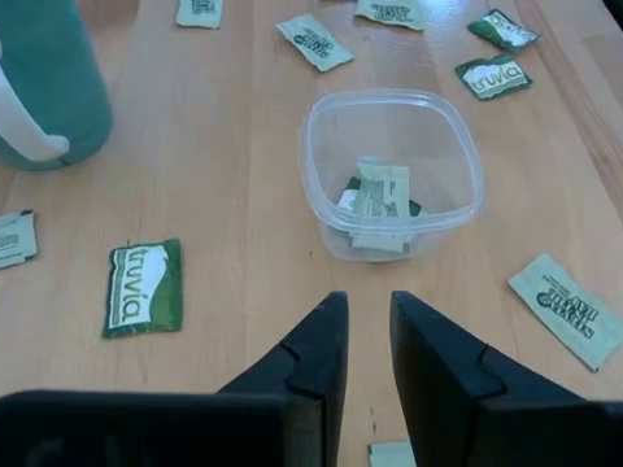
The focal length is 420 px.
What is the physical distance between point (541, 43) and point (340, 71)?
0.18 m

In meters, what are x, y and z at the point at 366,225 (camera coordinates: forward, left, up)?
(0.190, -0.025, 0.004)

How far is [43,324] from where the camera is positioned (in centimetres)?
20.9

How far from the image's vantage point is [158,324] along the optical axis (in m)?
0.21

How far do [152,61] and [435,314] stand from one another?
30.4 centimetres

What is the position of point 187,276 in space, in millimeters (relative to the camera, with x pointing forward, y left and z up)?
(227, 67, -23)

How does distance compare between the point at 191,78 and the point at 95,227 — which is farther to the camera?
the point at 191,78

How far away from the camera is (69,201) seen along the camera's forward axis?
0.25 m

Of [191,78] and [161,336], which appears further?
[191,78]

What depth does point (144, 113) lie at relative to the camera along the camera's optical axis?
0.939 ft

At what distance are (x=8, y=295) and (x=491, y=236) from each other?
0.879ft

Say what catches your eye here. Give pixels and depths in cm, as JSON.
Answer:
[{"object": "green Truvia sachet", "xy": [139, 286], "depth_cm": 22.0}]

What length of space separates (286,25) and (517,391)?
34.6 cm

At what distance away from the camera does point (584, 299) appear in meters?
0.23

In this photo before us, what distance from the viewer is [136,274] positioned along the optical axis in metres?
0.22

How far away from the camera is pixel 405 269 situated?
0.776 ft

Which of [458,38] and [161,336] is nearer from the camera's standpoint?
[161,336]

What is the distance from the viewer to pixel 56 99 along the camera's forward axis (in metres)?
0.22
